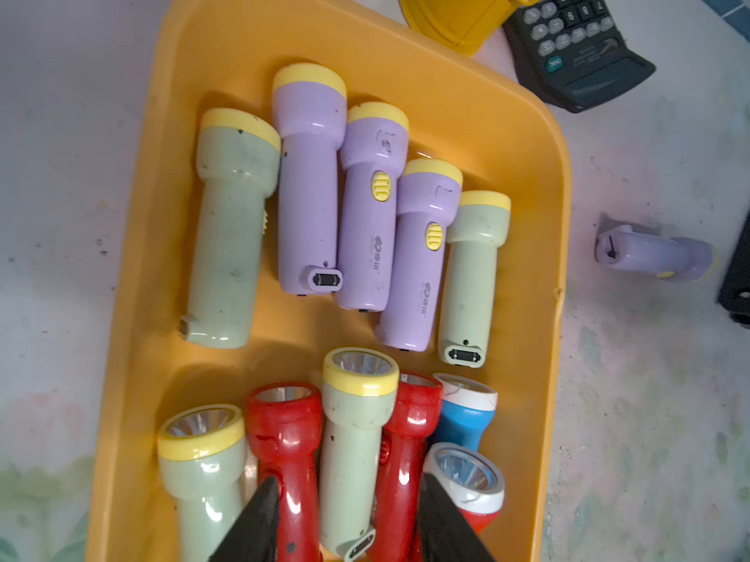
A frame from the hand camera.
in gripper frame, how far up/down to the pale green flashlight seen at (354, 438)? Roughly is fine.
6 cm down.
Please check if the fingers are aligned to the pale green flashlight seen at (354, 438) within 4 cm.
No
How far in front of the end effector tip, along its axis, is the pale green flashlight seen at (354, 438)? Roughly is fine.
7 cm forward.
